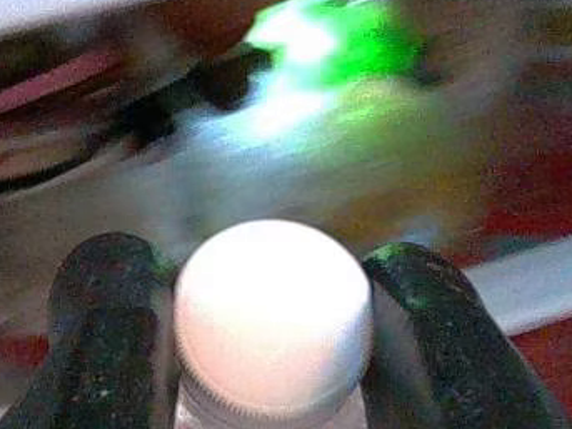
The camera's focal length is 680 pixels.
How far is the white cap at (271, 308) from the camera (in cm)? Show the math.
Actual span ~ 2.7 cm
Opposite edges: (267, 220), (278, 424)
Span in pixels = sqrt((278 - 267)**2 + (424 - 220)**2) = 204 px
Depth = focal length * actual span / span in pixels = 680 * 2.7 / 204 = 9.0 cm
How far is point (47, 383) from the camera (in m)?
0.068
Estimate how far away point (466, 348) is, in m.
0.070
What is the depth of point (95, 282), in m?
0.083
